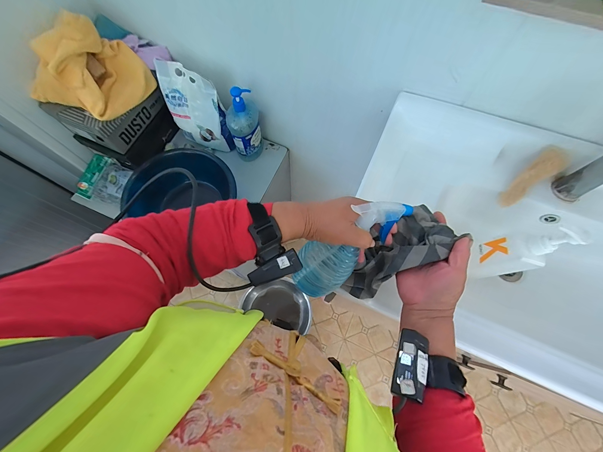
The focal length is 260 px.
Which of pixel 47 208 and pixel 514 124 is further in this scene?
pixel 47 208

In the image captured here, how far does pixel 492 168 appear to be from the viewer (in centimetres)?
57.9

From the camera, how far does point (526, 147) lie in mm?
547

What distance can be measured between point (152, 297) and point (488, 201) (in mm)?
692

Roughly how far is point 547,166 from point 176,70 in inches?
38.17

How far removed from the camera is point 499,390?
1.14 metres

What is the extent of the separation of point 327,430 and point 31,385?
17.0 cm

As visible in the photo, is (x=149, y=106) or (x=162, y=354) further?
(x=149, y=106)

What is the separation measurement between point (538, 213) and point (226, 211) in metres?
0.66

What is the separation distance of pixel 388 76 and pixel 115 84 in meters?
0.79

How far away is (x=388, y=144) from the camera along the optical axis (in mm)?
575

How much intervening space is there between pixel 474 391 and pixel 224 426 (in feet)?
4.66

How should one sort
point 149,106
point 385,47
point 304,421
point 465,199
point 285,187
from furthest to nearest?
1. point 285,187
2. point 149,106
3. point 465,199
4. point 385,47
5. point 304,421

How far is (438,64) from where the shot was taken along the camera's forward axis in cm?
51.2

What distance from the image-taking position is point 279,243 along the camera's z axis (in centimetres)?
34.1

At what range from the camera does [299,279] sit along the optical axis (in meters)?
0.40

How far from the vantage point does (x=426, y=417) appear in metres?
0.28

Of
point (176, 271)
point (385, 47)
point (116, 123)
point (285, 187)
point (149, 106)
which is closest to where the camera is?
point (176, 271)

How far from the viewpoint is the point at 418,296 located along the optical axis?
346 mm

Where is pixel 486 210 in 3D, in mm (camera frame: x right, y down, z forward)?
(437, -36, 601)

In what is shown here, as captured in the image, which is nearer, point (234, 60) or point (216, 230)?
point (216, 230)

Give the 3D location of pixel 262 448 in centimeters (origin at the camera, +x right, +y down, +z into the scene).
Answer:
(-2.1, 12.1, 13.9)

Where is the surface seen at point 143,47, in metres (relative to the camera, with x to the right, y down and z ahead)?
(-0.501, -0.563, 0.806)
